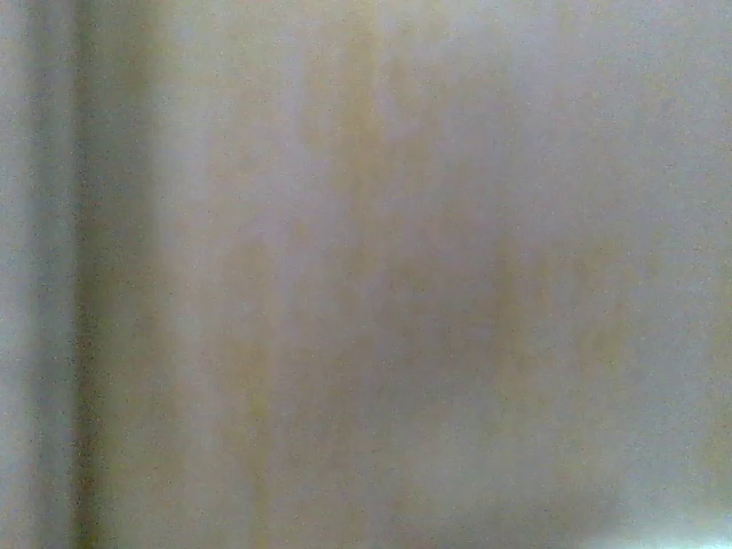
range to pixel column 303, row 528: 42 millimetres
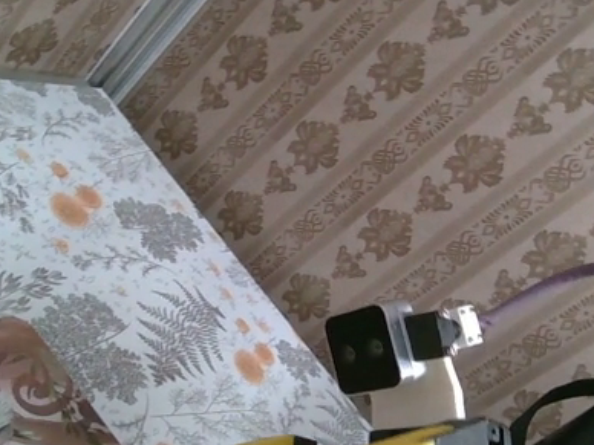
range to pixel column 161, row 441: 460 millimetres
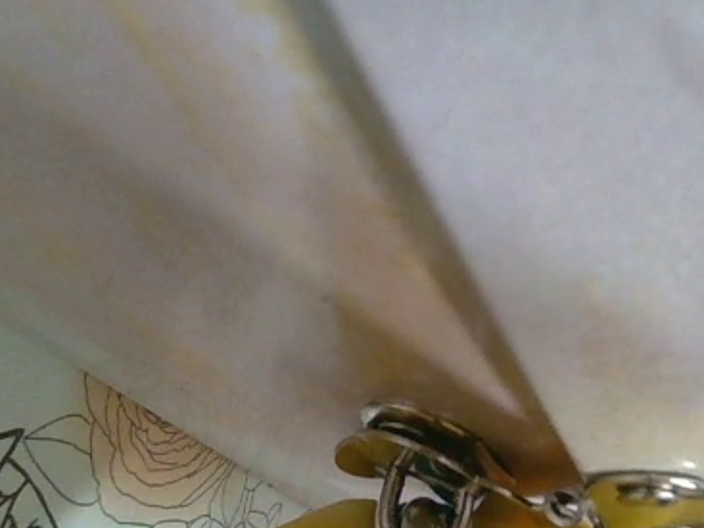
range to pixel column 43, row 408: 100 millimetres
